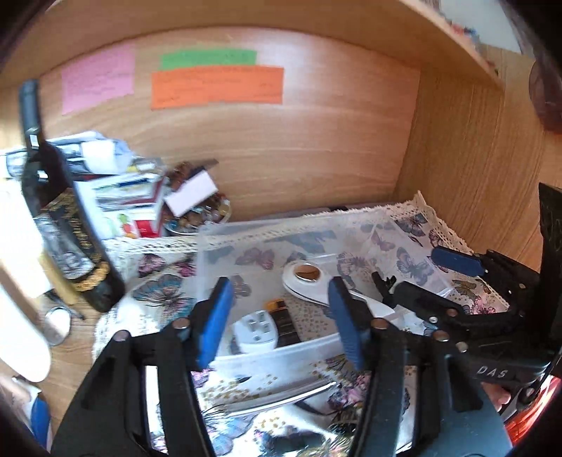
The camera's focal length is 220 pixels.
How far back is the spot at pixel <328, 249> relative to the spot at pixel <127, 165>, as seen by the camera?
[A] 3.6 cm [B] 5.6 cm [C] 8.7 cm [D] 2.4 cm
[C] 8.7 cm
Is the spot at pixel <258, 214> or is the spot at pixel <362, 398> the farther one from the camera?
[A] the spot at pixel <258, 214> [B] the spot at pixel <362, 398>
[A] the spot at pixel <258, 214>
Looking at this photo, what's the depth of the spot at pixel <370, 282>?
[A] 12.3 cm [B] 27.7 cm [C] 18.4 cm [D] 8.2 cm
[B] 27.7 cm
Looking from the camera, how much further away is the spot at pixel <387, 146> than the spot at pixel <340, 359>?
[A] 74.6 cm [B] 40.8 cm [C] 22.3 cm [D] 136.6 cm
[C] 22.3 cm
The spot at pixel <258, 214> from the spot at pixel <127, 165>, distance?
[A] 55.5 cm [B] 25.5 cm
[B] 25.5 cm
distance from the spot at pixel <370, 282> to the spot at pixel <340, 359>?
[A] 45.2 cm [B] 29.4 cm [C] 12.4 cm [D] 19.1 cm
[C] 12.4 cm
